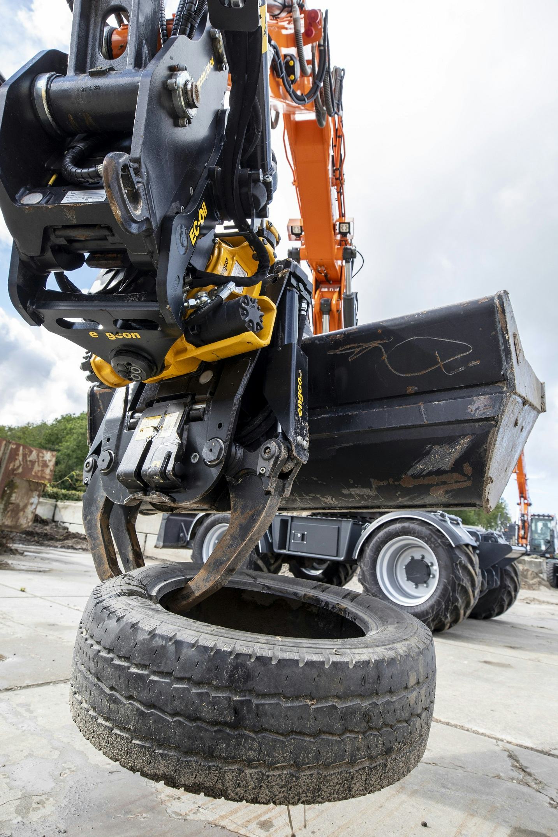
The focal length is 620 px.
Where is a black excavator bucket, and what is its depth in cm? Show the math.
Position in the image: (418, 412)
Endpoints: (282, 505), (523, 356)
Apparent size = √((523 - 282)² + (505 - 356)²) = 283 px
Actual size ≈ 104.8 cm
Distance from the camera = focal length · actual size / apparent size = 620 · 104.8 / 283 = 229.6 cm
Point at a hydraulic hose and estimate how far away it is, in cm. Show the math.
Position in the image: (317, 78)
Endpoints: (293, 101), (325, 12)
Apparent size = √((325 - 293)² + (101 - 12)²) = 95 px
Actual size ≈ 59.7 cm
Distance from the camera = focal length · actual size / apparent size = 620 · 59.7 / 95 = 389.6 cm
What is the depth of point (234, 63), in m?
2.171
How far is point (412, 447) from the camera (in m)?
2.302
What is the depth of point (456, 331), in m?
2.222
